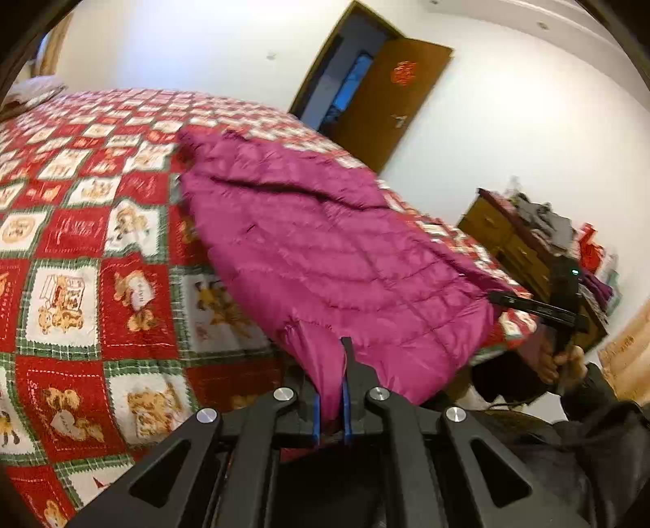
- please estimate depth for the point at [261, 101]
Use a full sentence.
- Measured from the camera, the point at [261, 101] is 191.8 centimeters away.
- Would you say the point at [441, 273] lies more than 20 centimeters from where the camera is? True or false?
- True
- From the camera's point of view, is the point at [286, 116] or the point at [388, 89] farther away? Use a full sentence.
- Looking at the point at [388, 89] and the point at [286, 116], the one further back is the point at [388, 89].
- Between the point at [139, 368] and the point at [239, 327], which is at greater depth? Use a full sentence.
- Between the point at [139, 368] and the point at [239, 327], the one lying at greater depth is the point at [239, 327].
- How long would a straight line from the point at [441, 273] to the point at [286, 116] be? Use a full sentence.
- The actual distance between the point at [441, 273] and the point at [286, 116] is close to 116.5 centimeters.
